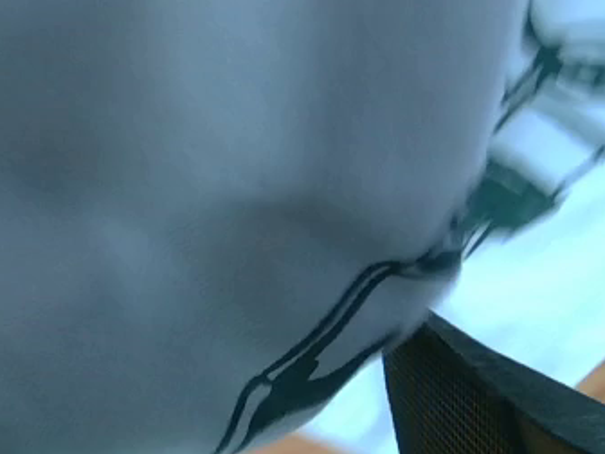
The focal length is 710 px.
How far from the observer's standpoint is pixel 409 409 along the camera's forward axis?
131mm

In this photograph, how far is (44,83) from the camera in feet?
0.293

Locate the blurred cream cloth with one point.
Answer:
(87, 121)

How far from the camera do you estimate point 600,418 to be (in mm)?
88

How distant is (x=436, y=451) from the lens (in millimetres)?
115

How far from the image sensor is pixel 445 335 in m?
0.119

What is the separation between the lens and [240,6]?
0.324 ft
